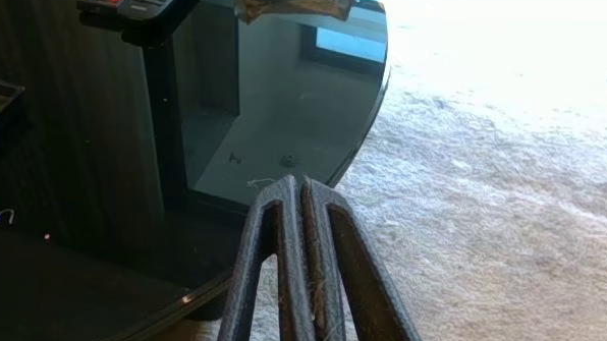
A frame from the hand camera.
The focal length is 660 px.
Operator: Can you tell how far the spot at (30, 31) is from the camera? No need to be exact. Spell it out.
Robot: Six hundred forty-four millimetres
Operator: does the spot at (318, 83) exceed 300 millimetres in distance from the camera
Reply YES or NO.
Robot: YES
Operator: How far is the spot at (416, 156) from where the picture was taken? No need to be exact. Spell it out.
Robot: One thousand two hundred seven millimetres
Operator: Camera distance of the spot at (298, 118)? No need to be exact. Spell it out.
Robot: Five hundred fifty-five millimetres
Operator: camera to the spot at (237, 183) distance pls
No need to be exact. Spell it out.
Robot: Four hundred ninety-seven millimetres
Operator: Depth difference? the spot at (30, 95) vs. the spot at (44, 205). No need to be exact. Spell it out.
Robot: Ninety-four millimetres
